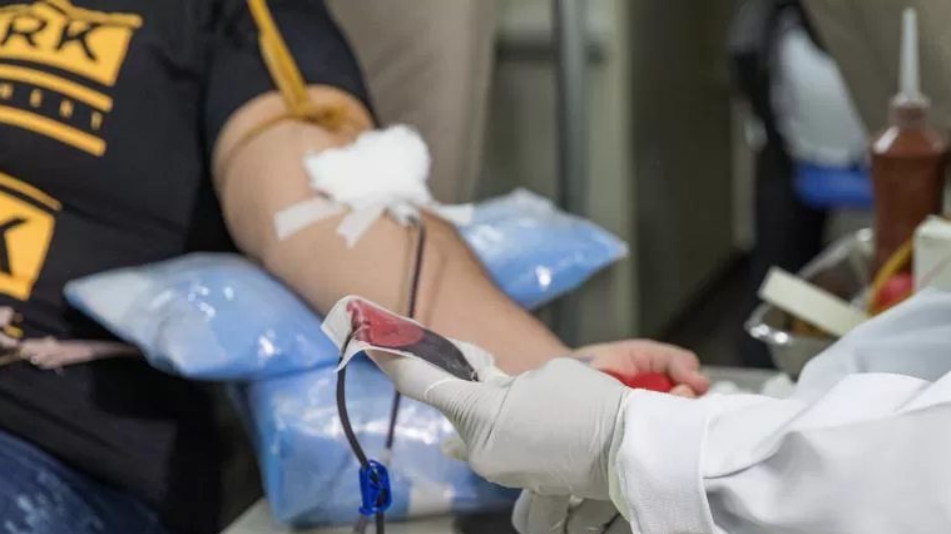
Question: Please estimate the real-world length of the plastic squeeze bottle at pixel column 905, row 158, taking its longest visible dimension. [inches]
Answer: About 7.7 inches.

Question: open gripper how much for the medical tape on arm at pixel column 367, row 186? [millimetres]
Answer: Something like 65 millimetres.

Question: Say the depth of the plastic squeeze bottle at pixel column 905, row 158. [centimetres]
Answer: It's roughly 187.5 centimetres from the lens.

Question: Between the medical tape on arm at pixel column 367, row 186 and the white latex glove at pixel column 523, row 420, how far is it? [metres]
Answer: Around 0.471 metres.

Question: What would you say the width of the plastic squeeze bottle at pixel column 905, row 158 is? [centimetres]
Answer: 5.8 centimetres or so.

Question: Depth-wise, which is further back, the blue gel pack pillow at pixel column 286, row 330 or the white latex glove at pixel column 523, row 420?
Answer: It's the blue gel pack pillow.

